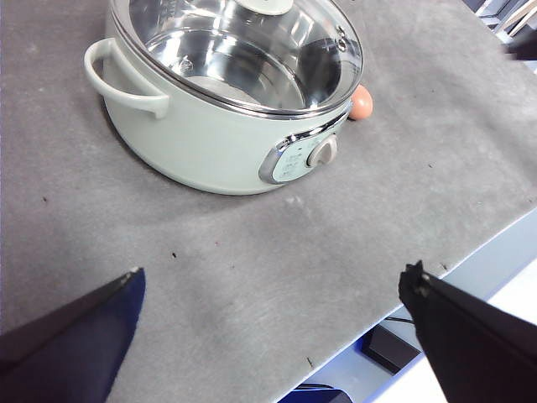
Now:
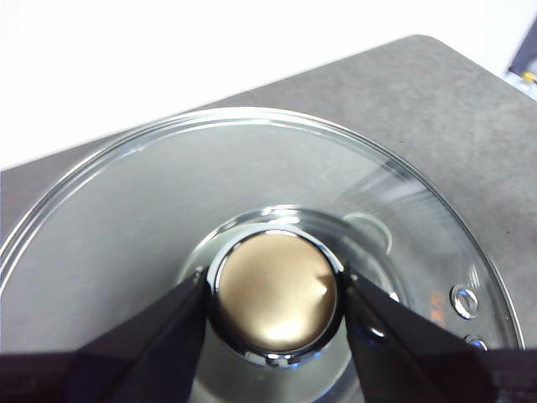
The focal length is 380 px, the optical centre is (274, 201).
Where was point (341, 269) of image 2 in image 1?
moved
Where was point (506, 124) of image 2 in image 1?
[444, 18]
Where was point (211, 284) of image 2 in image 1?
moved
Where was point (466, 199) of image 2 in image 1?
[401, 59]
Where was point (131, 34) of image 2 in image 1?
out of view
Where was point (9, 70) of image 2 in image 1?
out of view
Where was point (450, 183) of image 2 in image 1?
[390, 43]
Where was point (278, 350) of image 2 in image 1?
out of view
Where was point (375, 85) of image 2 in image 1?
out of view
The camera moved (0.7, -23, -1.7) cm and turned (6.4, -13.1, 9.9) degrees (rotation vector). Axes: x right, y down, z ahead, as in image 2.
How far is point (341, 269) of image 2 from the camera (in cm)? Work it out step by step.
Same point in image 1: it moved, so can't triangulate
Depth by eye ≈ 12.4 cm
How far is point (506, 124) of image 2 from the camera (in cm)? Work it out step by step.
Same point in image 1: (444, 18)
Lens distortion: small
Corrected for the turn = (444, 18) rotated by (-6.4, 13.1, -9.9) degrees = (513, 13)
Parallax in y = 13 - 124 = -111 px
Pixels from centre = 13 - 201 = -188 px
Depth = (focal length · move down - pixels from centre · move ahead) / parallax = (380 · (-23) - (-188) · (-1.7)) / (-111) = (-8740 - 319.6) / (-111) = -9059.6 / (-111) = 81.6 cm
